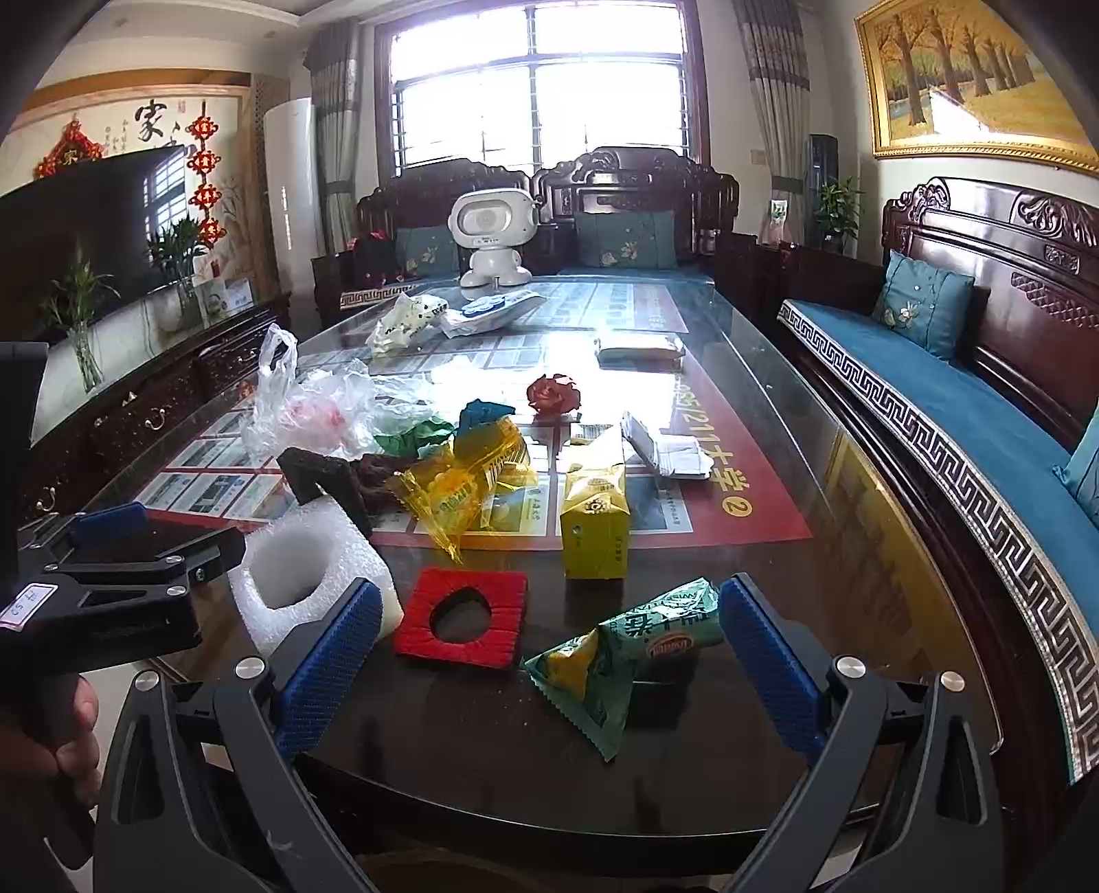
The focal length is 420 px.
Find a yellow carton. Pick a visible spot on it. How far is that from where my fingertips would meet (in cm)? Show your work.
Where the fingertips would meet: at (550, 577), depth ≈ 12.9 cm
Yellow carton: at (593, 507), depth ≈ 21.9 cm
Forward = object depth − fingertip depth = 21.9 − 12.9 = 9.0 cm
Right of the fingertips ≈ 2.3 cm
Down from the fingertips ≈ -1.2 cm
Distance = √(forward² + right² + down²) = √(9.0² + 2.3² + (-1.2)²) = 9.4 cm
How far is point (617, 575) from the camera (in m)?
0.233
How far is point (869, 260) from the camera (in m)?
1.393
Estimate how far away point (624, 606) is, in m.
0.229
